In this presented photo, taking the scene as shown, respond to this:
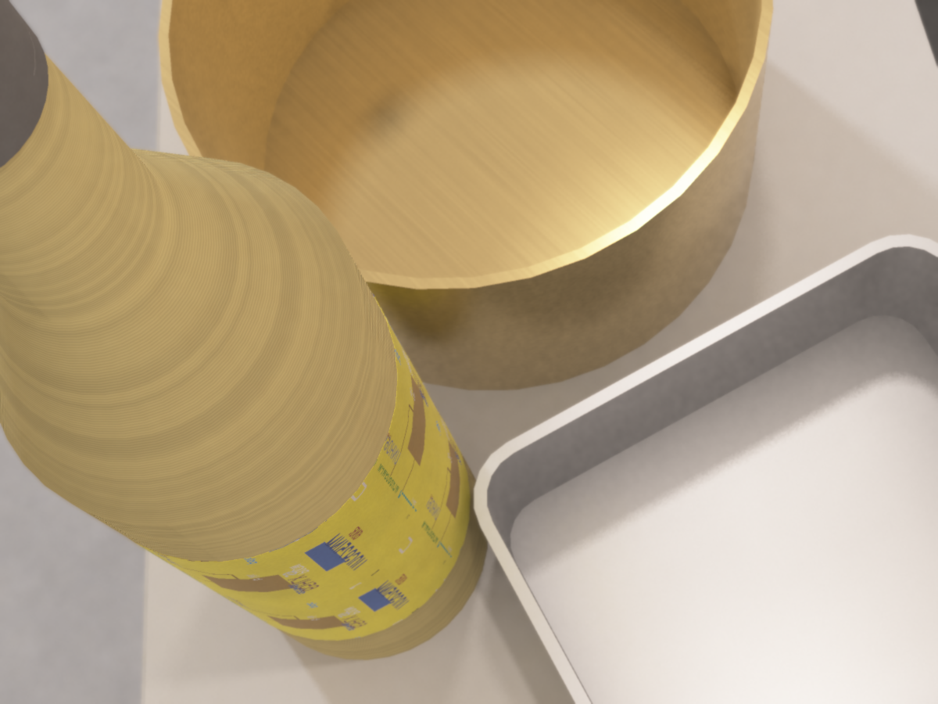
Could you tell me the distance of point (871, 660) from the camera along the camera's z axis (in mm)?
443

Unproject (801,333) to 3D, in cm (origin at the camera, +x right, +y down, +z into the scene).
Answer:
(9.8, -0.5, 45.7)

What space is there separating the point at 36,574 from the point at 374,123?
104.1 cm

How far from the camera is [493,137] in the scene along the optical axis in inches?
20.18

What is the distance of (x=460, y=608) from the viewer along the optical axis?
18.33 inches

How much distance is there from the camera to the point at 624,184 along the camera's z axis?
0.500 meters

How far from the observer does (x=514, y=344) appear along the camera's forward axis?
1.460 ft

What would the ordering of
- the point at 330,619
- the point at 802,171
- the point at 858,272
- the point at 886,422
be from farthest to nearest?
the point at 802,171 > the point at 886,422 > the point at 858,272 > the point at 330,619

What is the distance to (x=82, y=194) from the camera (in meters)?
0.227

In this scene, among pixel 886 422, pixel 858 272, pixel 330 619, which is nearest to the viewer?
pixel 330 619

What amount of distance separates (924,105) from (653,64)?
8.8 cm

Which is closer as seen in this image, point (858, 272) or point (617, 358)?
point (858, 272)

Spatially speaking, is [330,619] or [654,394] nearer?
[330,619]

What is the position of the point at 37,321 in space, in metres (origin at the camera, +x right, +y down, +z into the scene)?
(-0.070, -0.005, 0.254)

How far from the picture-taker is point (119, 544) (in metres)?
1.449

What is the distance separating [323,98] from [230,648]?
0.185 meters

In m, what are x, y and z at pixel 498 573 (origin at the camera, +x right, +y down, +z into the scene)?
(0.009, 0.067, 0.469)

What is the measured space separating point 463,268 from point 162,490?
0.744 ft

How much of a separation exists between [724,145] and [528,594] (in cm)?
12.8

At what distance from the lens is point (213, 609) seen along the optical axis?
1.569ft

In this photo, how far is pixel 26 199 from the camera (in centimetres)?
21.8

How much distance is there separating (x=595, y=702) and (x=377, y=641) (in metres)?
0.066
